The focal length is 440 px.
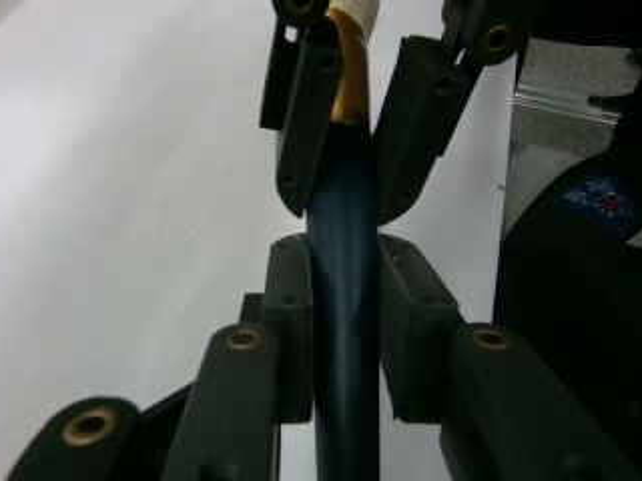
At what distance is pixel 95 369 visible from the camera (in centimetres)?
13.8

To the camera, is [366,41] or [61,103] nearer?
[366,41]

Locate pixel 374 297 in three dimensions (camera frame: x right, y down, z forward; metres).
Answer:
(0.010, 0.011, 0.084)

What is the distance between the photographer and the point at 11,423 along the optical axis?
12.8 centimetres

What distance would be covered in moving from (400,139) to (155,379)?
10.6 centimetres

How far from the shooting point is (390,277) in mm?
80

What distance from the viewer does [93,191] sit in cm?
17.6

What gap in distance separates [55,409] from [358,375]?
0.352ft

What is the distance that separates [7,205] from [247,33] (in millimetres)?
149

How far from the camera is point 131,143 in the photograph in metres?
0.190

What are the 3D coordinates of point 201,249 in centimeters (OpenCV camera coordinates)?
(-4.6, 0.3, 16.4)

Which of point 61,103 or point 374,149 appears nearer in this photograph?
point 374,149

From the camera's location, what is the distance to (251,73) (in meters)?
0.219

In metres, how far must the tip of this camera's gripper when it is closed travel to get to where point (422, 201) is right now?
0.081

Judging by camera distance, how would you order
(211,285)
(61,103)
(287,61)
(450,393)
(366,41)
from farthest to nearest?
(61,103) > (211,285) > (366,41) > (287,61) > (450,393)

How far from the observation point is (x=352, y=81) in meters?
0.117

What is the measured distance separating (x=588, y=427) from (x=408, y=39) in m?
0.084

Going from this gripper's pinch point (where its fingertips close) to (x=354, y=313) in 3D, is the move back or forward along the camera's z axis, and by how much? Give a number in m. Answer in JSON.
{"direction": "back", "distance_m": 0.031}

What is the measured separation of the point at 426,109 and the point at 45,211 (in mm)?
155

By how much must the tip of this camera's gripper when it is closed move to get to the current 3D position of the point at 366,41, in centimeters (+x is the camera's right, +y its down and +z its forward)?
(0.8, -6.7, 1.9)

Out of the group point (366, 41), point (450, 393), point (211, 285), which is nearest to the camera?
point (450, 393)

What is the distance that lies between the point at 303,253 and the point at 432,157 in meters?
0.037

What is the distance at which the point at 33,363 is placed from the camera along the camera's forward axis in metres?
0.138

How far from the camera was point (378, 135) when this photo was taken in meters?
0.104

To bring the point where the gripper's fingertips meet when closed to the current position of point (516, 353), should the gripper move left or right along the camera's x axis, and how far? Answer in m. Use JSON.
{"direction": "right", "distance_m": 0.020}

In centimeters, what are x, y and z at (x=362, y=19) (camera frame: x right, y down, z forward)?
(1.2, -6.5, 12.7)
